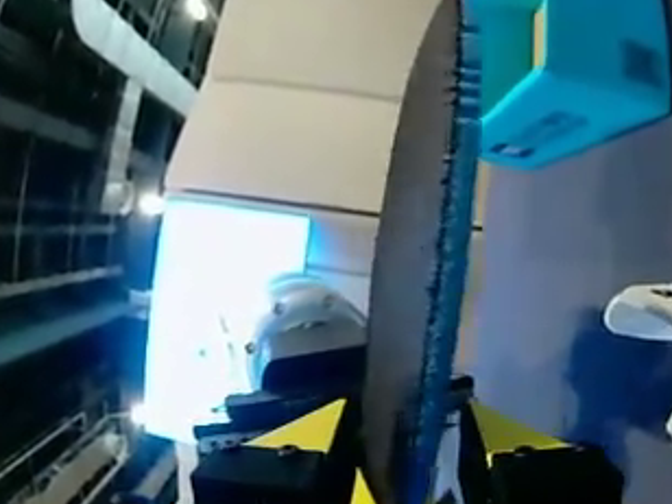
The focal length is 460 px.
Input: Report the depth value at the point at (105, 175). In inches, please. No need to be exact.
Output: 219 in
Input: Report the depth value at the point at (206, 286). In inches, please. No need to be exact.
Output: 73 in
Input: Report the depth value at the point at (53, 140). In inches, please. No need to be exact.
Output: 179 in
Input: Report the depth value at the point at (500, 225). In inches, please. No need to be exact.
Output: 31 in
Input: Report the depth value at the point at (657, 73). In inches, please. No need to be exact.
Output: 13 in
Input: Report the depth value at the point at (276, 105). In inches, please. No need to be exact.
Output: 84 in
